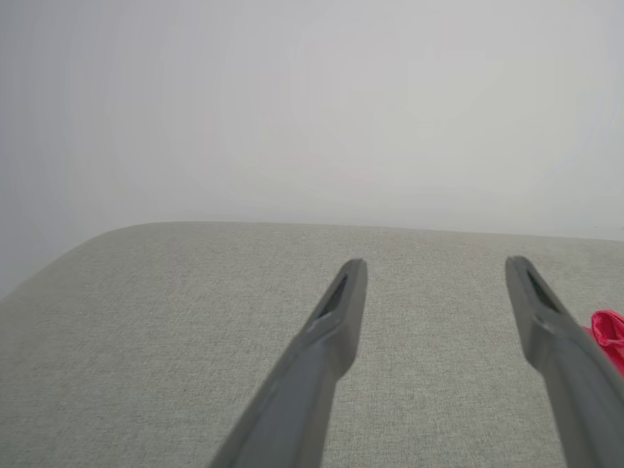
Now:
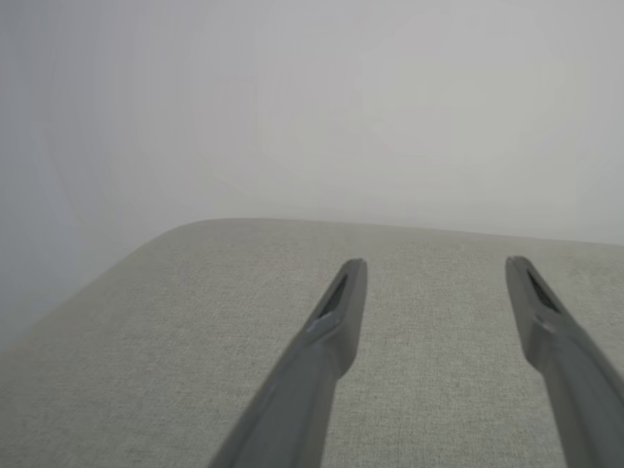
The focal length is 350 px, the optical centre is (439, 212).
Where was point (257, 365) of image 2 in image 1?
[189, 390]
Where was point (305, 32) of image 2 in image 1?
[243, 19]
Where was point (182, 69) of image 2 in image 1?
[102, 58]
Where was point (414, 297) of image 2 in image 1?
[366, 304]
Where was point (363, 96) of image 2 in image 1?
[310, 89]
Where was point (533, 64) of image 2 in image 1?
[486, 58]
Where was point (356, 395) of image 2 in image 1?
hidden
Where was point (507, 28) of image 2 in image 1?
[459, 21]
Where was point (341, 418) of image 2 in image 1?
hidden
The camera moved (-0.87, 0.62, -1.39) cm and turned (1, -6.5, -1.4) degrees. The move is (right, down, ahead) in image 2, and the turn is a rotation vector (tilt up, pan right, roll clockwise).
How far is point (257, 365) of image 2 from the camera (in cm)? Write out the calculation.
Match in image 1: (189, 390)
Lens distortion: too large to triangulate
Estimated depth: about 25.9 cm
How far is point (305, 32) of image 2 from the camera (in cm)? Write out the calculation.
Match in image 1: (243, 19)
Lens distortion: small
Without the rotation = (243, 19) rotated by (-1, 6.5, 1.4) degrees = (298, 33)
Parallax in x = 298 - 305 = -7 px, too small to triangulate
Estimated depth: about 52.9 cm
